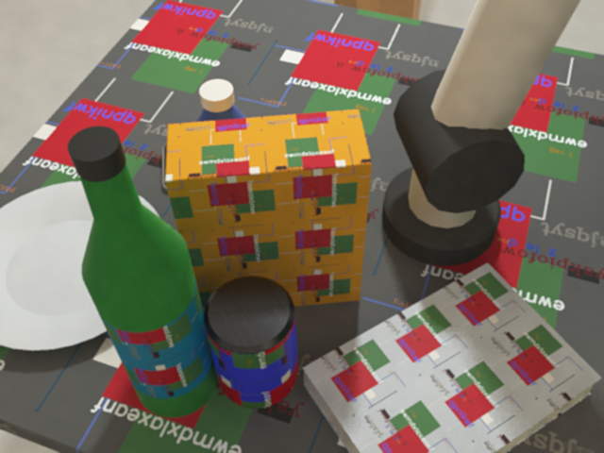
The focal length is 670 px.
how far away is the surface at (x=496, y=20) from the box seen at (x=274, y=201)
They're about 22.5 cm apart.
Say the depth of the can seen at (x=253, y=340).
Around 52.0 cm.
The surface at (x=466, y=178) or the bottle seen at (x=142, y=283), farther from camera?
It would be the surface at (x=466, y=178).
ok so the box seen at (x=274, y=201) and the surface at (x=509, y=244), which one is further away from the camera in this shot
That's the surface at (x=509, y=244).
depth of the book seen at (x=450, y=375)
58.4 cm, roughly.
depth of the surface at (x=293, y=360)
Roughly 57.4 cm from the viewpoint.
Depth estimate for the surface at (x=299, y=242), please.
The surface at (x=299, y=242) sits about 58.8 cm away.
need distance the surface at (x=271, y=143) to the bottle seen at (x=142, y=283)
About 16.1 cm.
